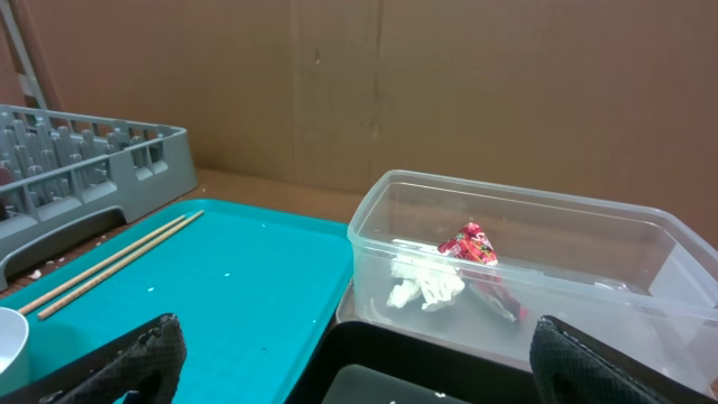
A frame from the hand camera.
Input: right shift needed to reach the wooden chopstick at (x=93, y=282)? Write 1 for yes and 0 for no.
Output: 0
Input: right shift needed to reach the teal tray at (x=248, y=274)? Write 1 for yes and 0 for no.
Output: 0
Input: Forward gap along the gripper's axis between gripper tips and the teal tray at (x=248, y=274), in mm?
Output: 273 mm
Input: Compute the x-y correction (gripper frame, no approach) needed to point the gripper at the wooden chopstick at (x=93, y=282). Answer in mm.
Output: 281 mm to the left / 168 mm down
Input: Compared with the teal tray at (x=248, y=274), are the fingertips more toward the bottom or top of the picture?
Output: bottom
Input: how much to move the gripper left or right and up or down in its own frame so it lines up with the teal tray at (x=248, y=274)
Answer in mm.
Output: 126 mm to the left / 180 mm down
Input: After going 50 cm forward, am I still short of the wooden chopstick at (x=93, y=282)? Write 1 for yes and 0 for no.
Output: 0
